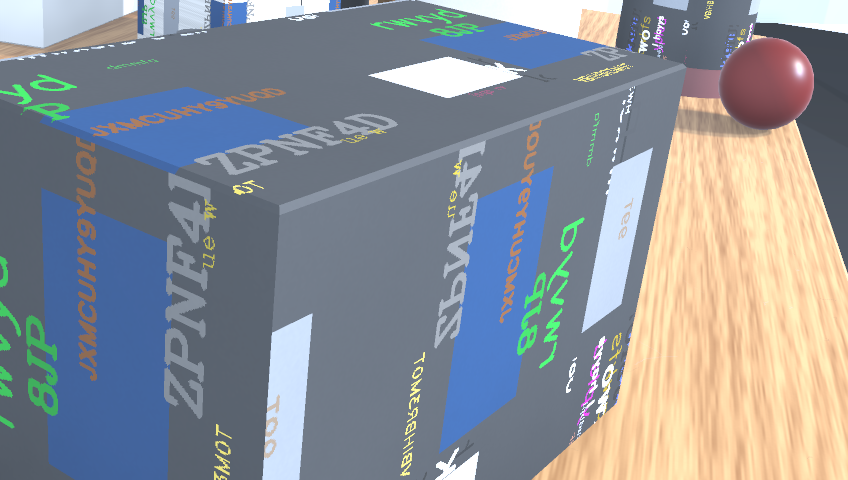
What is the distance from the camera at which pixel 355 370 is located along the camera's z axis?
0.497 feet

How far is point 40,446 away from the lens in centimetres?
16.9

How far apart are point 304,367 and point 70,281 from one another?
0.04 meters

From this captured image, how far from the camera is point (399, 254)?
0.15m

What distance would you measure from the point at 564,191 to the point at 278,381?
7.6 cm

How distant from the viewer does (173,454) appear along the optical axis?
15.0 centimetres

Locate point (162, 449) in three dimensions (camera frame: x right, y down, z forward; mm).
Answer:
(-37, 29, 151)

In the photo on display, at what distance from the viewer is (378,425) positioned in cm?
16.2

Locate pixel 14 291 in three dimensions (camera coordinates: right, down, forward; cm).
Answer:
(-6.1, 0.8, 16.2)

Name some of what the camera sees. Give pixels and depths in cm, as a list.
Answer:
- ball (766, 83): 48.5 cm

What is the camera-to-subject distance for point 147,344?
0.481 ft

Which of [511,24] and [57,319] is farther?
[511,24]

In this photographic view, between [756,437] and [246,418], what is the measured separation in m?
0.15

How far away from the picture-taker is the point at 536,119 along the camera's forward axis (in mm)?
175

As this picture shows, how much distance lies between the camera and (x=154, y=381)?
0.485 feet

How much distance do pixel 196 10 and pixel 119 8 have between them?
100 mm

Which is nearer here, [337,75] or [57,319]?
[57,319]

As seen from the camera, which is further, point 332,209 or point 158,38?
point 158,38
